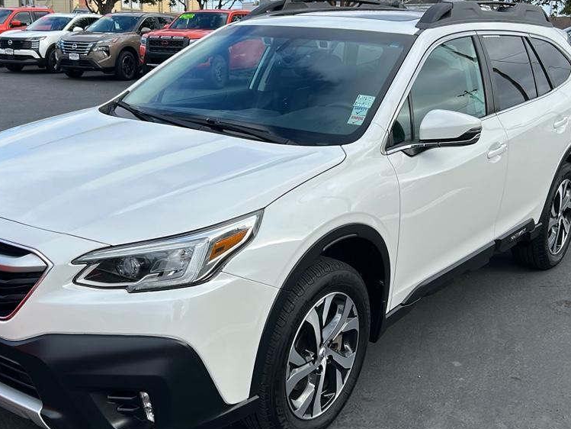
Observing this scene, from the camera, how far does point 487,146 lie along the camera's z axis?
4091 mm

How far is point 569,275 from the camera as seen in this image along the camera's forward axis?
5468 millimetres

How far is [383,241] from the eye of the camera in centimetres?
329

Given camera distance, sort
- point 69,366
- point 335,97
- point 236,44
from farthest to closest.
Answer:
point 236,44
point 335,97
point 69,366

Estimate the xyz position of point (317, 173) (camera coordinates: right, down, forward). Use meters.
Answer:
(0.13, -0.16, 2.99)

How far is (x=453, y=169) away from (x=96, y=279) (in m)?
1.99

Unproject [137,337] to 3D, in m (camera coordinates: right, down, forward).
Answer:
(-0.48, 0.40, 2.42)

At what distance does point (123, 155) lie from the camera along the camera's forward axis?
3.20 metres

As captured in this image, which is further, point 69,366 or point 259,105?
point 259,105

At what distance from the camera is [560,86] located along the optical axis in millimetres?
5206

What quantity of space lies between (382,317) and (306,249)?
84 centimetres

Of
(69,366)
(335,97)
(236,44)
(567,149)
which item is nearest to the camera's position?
(69,366)

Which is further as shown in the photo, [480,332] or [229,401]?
[480,332]

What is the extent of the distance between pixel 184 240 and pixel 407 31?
1919 mm

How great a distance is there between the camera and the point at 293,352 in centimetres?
296

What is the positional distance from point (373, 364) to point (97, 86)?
592 inches

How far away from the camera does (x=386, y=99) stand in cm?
349

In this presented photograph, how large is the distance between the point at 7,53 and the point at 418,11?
1809 centimetres

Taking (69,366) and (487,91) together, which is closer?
(69,366)

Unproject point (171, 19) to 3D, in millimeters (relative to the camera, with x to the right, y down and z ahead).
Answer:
(-3241, -5554, 21206)

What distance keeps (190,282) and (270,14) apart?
2.56 meters

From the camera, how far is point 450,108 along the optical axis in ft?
12.9

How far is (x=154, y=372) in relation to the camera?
2.42 metres
